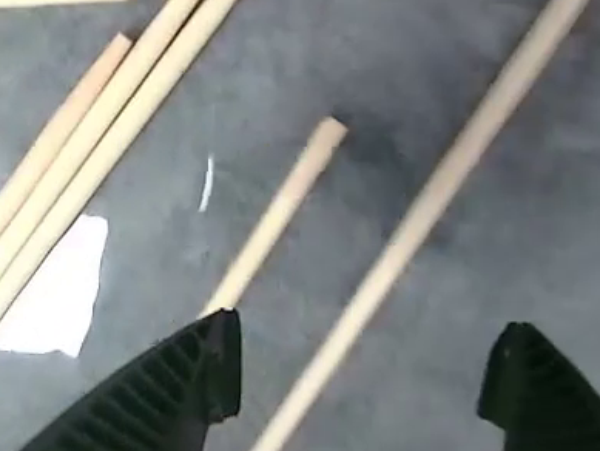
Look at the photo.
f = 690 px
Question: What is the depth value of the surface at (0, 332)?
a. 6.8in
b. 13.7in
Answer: a

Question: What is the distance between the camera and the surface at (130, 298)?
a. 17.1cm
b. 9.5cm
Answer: a

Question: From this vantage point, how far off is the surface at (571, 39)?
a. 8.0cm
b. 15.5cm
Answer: b

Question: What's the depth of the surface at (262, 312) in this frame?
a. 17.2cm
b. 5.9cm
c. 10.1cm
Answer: a

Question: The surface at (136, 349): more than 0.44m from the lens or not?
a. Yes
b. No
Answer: b

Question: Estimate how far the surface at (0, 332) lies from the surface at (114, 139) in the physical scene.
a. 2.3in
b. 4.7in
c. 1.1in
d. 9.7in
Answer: a

